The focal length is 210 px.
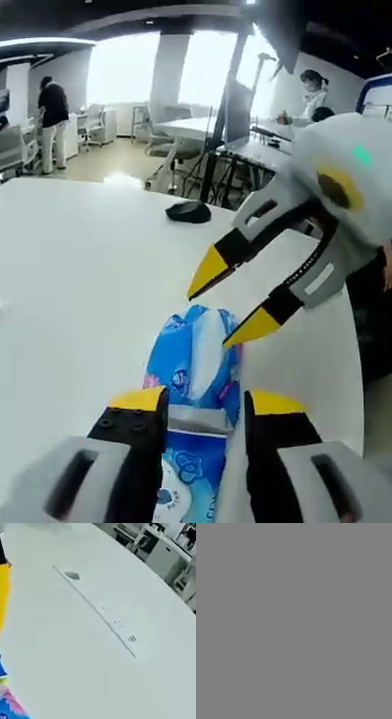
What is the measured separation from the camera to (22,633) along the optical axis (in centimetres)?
30.4

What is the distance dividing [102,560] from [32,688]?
56.1 centimetres

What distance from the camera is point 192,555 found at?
4.471m

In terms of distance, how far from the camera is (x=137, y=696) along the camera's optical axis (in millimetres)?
342

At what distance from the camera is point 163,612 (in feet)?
2.183

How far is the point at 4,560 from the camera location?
12.2cm

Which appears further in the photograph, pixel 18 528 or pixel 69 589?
pixel 18 528

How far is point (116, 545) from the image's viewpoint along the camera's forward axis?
3.227 ft

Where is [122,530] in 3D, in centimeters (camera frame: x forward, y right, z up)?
(313.2, 47.4, 143.5)

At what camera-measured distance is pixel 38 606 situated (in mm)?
368

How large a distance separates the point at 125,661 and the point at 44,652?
0.159m

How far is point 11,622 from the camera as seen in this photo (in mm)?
309

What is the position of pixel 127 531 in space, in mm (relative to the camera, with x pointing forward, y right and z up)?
(3099, 545, 1406)

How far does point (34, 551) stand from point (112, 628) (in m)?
0.294

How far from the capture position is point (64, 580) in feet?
1.573

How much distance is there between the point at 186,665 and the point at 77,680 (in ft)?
1.157

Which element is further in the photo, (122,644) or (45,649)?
(122,644)

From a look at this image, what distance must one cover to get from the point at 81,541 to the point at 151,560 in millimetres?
2506

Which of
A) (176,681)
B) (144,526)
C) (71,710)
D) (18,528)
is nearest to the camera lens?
(71,710)

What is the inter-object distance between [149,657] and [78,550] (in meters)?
0.429

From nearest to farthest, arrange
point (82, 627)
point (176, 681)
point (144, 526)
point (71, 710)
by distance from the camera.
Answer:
point (71, 710), point (82, 627), point (176, 681), point (144, 526)

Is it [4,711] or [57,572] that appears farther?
[57,572]

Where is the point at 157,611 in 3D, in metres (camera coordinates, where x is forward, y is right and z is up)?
(0.642, 0.191, 0.034)
